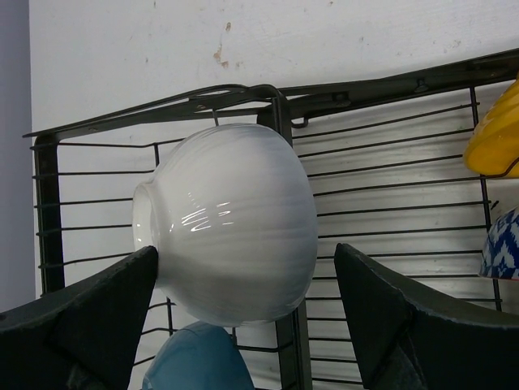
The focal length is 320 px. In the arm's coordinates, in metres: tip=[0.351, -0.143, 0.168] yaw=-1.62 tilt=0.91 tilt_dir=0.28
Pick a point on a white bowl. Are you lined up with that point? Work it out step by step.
White bowl: at (225, 209)
Where the gripper would land, going straight down: (247, 249)
Error right in the image ≈ -0.003 m
Error up in the image ≈ 0.020 m
Image right, in the arm's axes = (cos(yaw), sin(yaw)) = (cos(-1.62), sin(-1.62)) = (-0.049, -0.999)
Image up, in the arm's axes = (-sin(yaw), cos(yaw)) = (0.999, -0.049)
Move = error right × image right + error up × image up = -0.003 × (-0.049, -0.999) + 0.020 × (0.999, -0.049) = (0.020, 0.002) m
Goal = tip + move = (0.351, -0.143) + (0.020, 0.002) = (0.371, -0.141) m
Distance to move = √(0.020² + 0.002²) = 0.02010 m
Lined up (within 0.02 m)? 0.02010 ≥ 0.02, so no
